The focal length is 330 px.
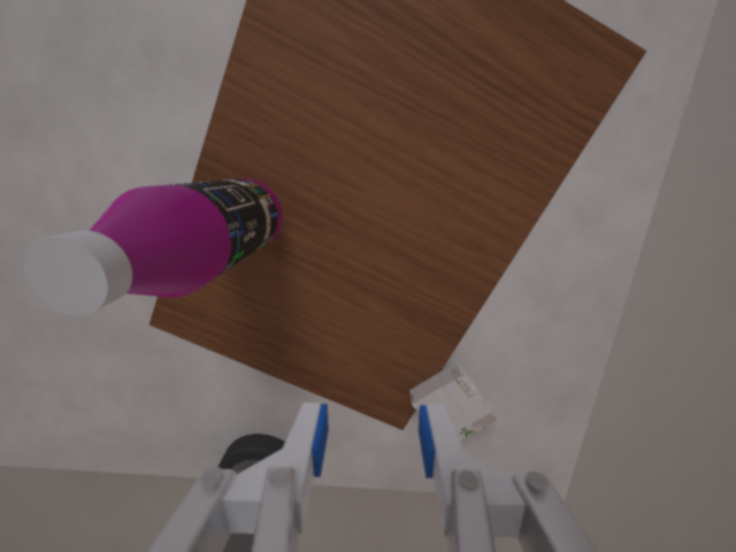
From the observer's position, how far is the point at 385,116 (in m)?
0.267

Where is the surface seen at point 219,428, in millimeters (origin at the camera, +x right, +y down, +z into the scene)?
(-165, 169, 370)

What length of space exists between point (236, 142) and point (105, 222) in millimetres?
161

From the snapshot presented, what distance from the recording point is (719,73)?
2.516ft

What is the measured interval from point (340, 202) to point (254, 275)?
106 millimetres

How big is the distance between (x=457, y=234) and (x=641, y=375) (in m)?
1.094

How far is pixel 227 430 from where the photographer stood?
0.371 m

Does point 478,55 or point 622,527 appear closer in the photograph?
point 478,55

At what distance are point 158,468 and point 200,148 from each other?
1.199 feet

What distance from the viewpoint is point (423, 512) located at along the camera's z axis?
1212 mm

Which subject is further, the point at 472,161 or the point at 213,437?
the point at 213,437

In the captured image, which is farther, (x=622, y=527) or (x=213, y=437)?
(x=622, y=527)

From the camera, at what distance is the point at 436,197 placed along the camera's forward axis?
0.285 m

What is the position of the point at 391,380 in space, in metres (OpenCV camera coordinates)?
(0.024, 0.107, 0.343)

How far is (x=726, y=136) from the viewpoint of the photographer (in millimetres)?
807

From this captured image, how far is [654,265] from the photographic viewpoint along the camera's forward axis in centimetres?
90.9

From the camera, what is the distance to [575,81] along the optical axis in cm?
25.6

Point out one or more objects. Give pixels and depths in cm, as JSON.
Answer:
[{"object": "box", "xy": [455, 399], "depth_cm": 31.9}, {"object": "bottle", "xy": [154, 244], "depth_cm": 14.6}]
